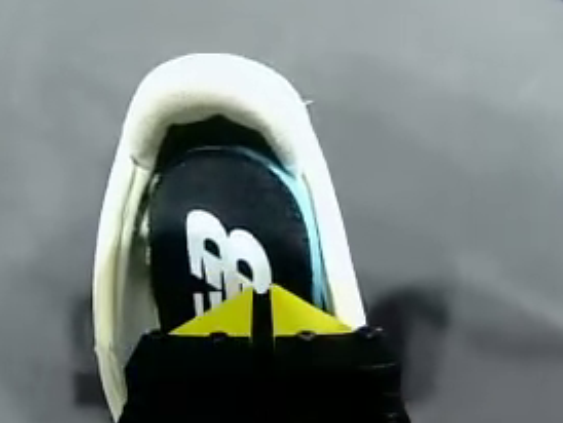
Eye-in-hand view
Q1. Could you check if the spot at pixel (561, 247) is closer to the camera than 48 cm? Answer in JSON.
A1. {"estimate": true}

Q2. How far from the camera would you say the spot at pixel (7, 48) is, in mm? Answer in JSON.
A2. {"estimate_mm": 198}

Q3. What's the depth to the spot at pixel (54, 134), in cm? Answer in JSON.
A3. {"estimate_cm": 19.8}

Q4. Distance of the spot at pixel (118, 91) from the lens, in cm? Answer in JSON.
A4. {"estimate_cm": 20.6}

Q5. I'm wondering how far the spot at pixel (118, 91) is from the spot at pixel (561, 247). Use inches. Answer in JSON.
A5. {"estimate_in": 11.0}

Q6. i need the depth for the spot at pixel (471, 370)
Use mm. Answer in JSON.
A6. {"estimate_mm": 217}

